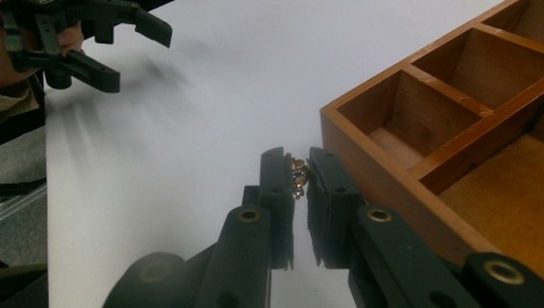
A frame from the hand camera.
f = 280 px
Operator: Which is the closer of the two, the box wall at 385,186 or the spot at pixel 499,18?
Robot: The box wall at 385,186, I think.
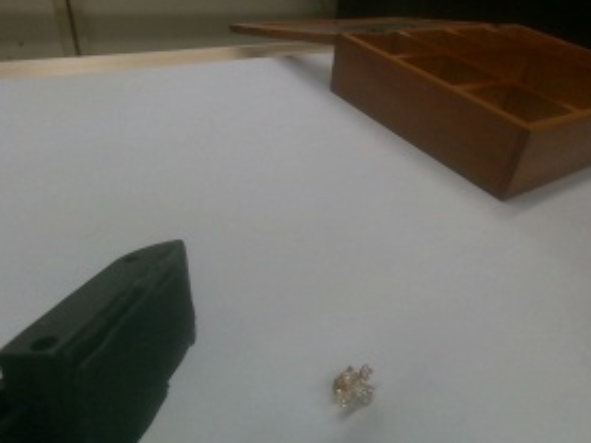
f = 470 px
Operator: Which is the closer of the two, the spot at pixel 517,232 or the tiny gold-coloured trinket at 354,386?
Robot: The tiny gold-coloured trinket at 354,386, I think.
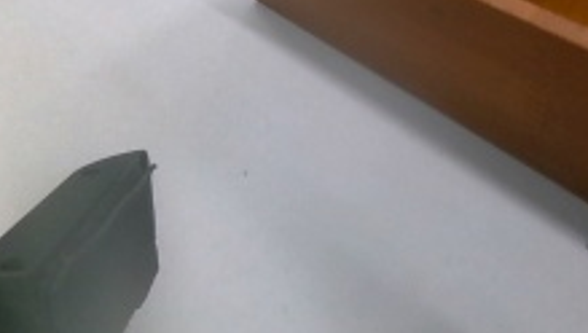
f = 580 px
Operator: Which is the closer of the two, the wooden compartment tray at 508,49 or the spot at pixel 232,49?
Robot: The wooden compartment tray at 508,49, I think.
